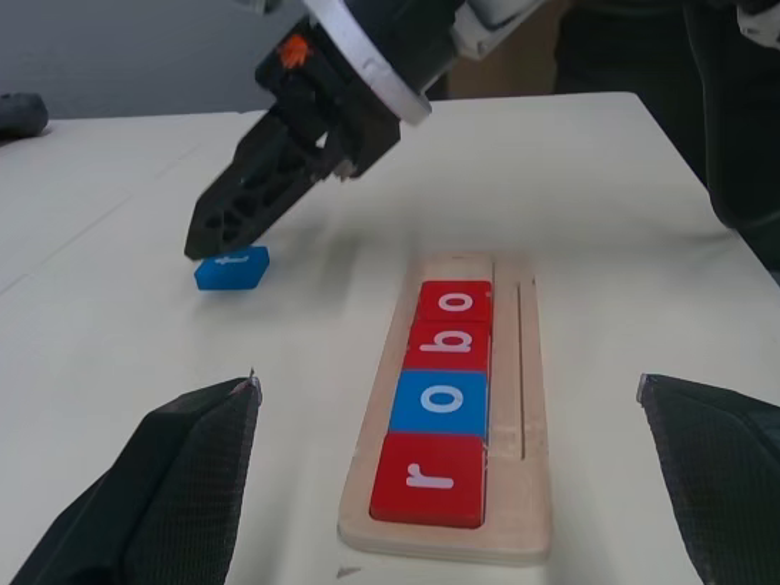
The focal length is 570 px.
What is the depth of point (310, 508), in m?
0.184
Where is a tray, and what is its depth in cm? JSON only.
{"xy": [514, 530], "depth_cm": 16.6}
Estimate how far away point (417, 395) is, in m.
0.206
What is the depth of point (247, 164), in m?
0.239
